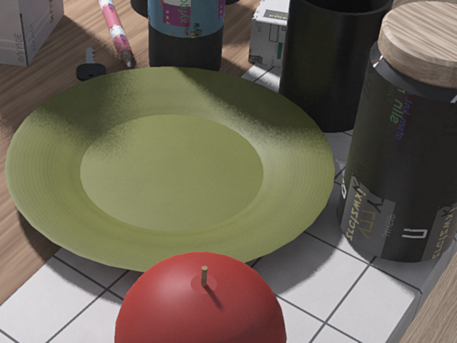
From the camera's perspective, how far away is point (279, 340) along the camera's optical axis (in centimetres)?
31.8

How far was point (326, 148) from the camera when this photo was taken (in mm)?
487

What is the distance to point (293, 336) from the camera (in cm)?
38.5

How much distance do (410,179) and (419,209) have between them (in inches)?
0.84

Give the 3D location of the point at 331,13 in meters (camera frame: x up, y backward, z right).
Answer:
(0.103, -0.471, 0.068)

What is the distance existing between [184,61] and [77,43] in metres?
0.108

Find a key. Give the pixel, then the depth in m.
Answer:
[90,67], 0.574 m

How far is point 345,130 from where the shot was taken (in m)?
0.532

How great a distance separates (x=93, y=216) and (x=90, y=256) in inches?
1.69

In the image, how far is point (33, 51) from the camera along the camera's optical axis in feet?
1.915

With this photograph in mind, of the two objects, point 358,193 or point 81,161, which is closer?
point 358,193

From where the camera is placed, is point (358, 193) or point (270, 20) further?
point (270, 20)

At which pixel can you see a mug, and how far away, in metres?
(329, 57), 0.491 metres

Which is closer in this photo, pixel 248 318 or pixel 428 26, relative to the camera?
pixel 248 318

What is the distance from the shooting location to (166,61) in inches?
22.15

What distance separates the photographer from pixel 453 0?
271.8 cm

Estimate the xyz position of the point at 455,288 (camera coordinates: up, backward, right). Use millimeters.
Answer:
(-259, -1588, 502)

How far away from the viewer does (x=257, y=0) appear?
2.265ft

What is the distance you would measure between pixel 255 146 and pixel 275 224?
0.089 m
